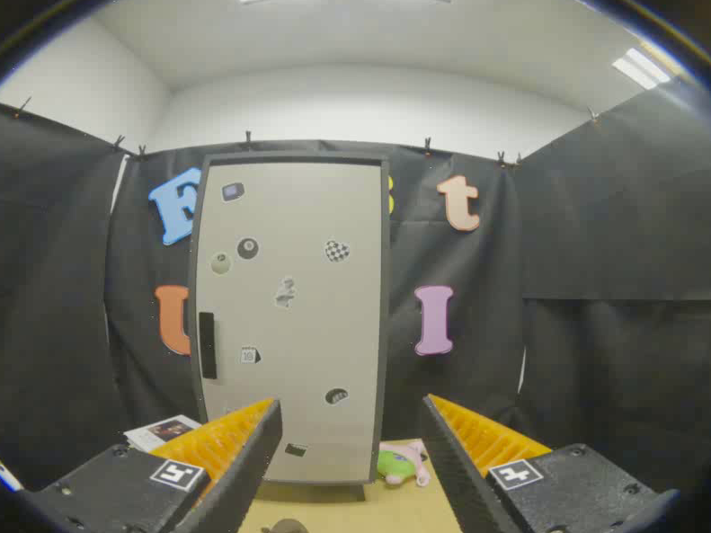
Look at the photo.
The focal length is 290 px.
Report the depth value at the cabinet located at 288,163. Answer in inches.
Its depth is about 22.5 inches.
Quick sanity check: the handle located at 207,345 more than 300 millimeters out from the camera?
Yep
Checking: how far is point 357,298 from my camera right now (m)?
I'd say 0.551 meters.
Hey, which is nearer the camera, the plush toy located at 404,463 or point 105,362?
Looks like the plush toy located at 404,463.
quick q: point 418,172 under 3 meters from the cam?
Yep
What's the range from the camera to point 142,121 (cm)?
131.6 centimeters or so.
